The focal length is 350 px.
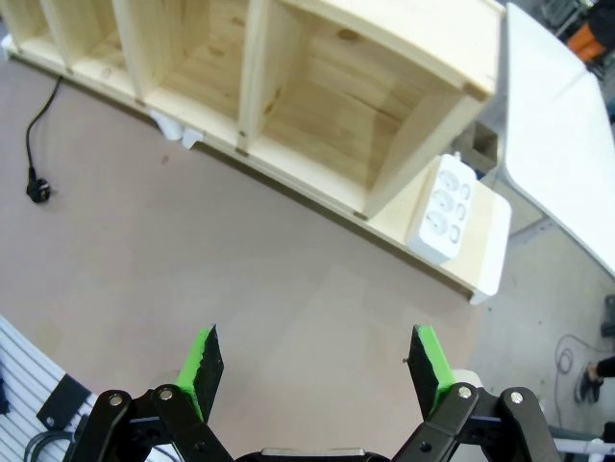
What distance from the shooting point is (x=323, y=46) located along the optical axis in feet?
1.516

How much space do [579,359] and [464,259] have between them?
2.058 meters

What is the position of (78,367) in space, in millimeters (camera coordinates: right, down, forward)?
(-317, 176, 385)

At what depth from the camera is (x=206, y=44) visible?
522 millimetres

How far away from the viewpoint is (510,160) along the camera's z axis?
0.722 m

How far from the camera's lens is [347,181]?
49.1cm

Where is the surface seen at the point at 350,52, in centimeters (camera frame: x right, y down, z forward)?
(6.1, -27.1, 45.4)

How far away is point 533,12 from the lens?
3354mm

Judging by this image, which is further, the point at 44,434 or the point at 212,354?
the point at 44,434

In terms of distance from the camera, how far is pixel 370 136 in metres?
0.527

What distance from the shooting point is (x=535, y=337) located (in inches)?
64.16

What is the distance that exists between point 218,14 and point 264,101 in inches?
8.76

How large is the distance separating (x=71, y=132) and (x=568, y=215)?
1.125 m

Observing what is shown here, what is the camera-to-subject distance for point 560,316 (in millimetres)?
1731

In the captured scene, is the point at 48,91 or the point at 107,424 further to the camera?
the point at 48,91

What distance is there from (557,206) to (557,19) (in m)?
4.770

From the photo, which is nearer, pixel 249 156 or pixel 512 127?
pixel 249 156

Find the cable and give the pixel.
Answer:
(37, 116)
